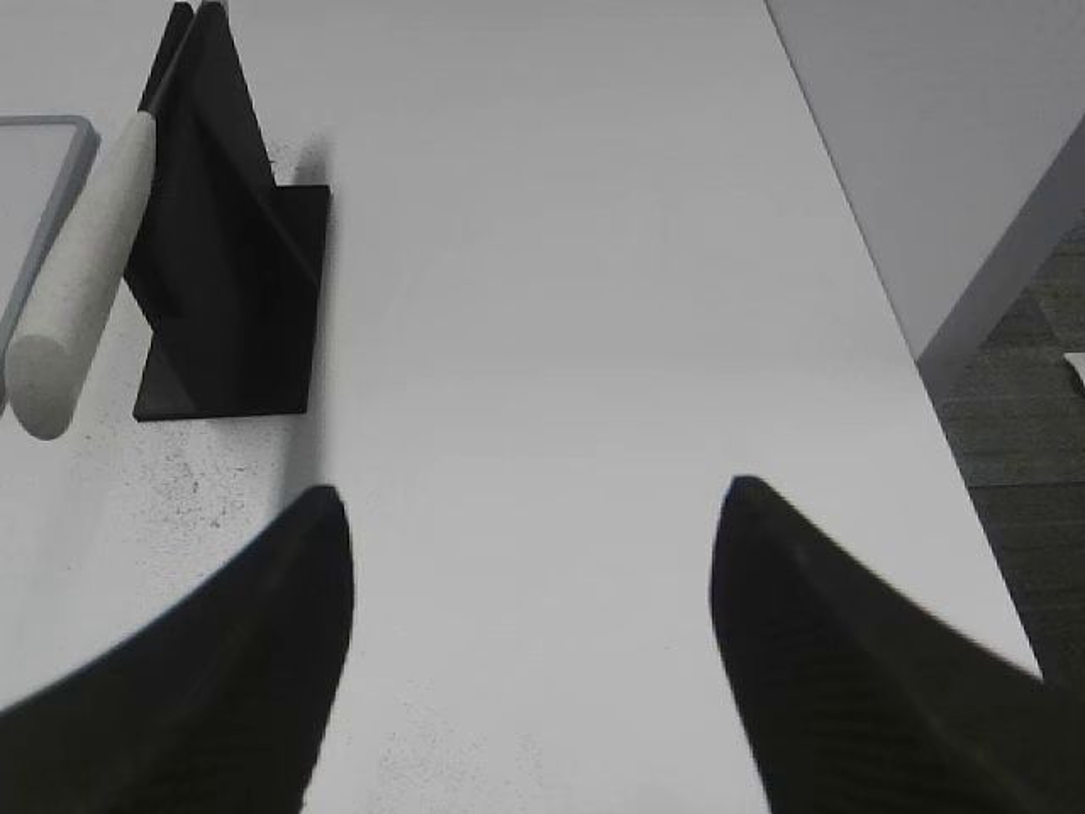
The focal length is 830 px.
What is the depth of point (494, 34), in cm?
57.4
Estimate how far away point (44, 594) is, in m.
0.341
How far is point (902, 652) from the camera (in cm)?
7.7
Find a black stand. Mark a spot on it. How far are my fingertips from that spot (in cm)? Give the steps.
Where the fingertips would meet: at (538, 550), depth: about 12.1 cm
Black stand: at (224, 270), depth: about 37.2 cm
Ahead = object depth - fingertip depth = 37.2 - 12.1 = 25.1 cm
Right of the fingertips: about -14.2 cm
Down from the fingertips: about -7.2 cm
Total distance = sqrt(ahead^2 + right^2 + down^2) = sqrt(25.1^2 + (-14.2)^2 + (-7.2)^2) = 29.7 cm
